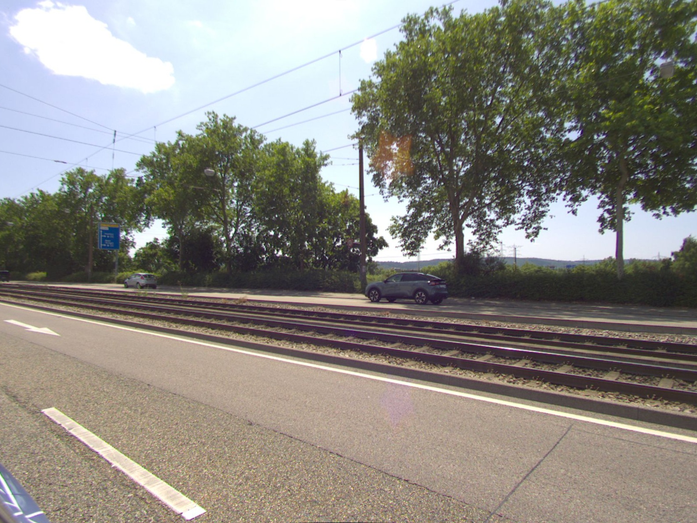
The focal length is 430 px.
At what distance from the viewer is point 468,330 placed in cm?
1167

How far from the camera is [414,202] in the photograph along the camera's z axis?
103 feet

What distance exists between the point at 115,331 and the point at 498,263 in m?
22.4

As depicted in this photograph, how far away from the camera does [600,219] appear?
26335 mm

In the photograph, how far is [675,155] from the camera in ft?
65.3

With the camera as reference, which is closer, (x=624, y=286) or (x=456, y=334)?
(x=456, y=334)

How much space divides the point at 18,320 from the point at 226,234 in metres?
30.3

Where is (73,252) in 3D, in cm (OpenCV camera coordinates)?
(-4138, -139, 6501)

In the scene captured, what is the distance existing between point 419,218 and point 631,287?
12.9 m

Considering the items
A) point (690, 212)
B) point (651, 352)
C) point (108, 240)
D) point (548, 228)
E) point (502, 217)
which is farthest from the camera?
point (108, 240)

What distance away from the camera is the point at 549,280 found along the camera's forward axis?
929 inches

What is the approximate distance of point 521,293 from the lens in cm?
2433

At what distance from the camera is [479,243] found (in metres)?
30.4

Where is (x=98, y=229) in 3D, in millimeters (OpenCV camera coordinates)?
(-32847, -4113, 56686)

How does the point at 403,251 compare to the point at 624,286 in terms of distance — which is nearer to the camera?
the point at 624,286

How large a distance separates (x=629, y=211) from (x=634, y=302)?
678 cm

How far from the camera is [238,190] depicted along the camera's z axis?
1892 inches

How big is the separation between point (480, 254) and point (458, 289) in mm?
8224

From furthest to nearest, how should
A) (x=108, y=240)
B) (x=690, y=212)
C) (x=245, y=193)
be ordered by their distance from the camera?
1. (x=108, y=240)
2. (x=245, y=193)
3. (x=690, y=212)

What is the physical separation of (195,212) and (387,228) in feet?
70.7

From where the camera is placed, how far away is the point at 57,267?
72.0 metres

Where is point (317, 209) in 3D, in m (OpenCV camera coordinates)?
(-2.69, -4.47, 38.20)

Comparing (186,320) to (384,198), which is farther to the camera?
(384,198)
